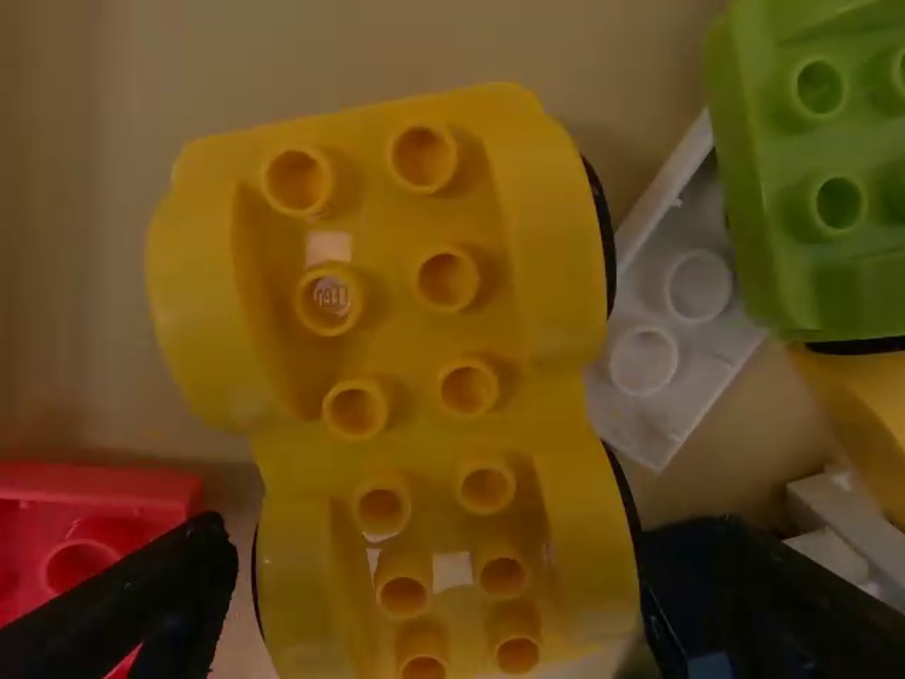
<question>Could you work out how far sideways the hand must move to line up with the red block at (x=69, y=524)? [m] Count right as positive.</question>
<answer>-0.065</answer>
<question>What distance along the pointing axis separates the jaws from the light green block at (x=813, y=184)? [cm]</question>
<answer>0.7</answer>
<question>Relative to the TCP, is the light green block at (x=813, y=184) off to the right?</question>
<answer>Yes</answer>
